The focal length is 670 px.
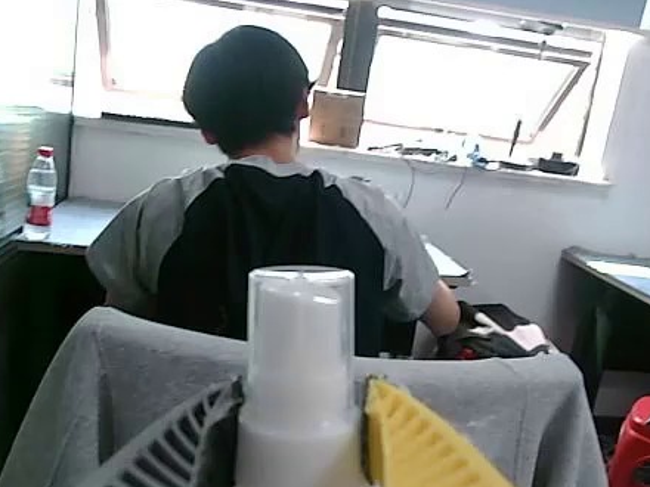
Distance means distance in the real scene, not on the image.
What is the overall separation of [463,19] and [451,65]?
0.526 ft

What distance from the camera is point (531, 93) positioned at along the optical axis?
252.5 centimetres

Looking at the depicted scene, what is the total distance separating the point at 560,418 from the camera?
0.654 metres

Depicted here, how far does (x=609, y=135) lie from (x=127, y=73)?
1.757 m

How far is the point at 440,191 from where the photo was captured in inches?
97.07

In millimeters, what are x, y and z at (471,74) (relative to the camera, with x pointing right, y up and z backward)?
(542, 624, -2490)

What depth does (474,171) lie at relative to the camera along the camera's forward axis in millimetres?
2469

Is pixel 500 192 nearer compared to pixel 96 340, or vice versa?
pixel 96 340

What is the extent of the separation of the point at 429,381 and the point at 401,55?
6.649 ft

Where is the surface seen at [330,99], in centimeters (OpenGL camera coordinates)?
(1.8, 50.8, -236.7)

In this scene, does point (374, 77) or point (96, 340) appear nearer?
point (96, 340)

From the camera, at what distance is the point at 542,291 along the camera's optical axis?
2.592 metres

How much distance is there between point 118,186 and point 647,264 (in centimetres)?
195.1

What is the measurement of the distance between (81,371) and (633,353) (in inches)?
89.95

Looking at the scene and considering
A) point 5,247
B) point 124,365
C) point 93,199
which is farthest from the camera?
point 93,199

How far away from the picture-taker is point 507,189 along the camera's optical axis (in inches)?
98.38

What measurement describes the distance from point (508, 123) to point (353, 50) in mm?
657

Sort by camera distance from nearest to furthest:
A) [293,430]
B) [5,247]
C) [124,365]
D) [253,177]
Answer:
1. [293,430]
2. [124,365]
3. [253,177]
4. [5,247]

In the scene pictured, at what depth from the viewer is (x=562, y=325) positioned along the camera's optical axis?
2632mm

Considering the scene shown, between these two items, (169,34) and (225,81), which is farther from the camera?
(169,34)

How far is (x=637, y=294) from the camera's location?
2.114 meters

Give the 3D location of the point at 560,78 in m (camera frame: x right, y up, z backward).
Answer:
(0.876, 0.612, -2.518)

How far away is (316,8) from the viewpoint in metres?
2.354
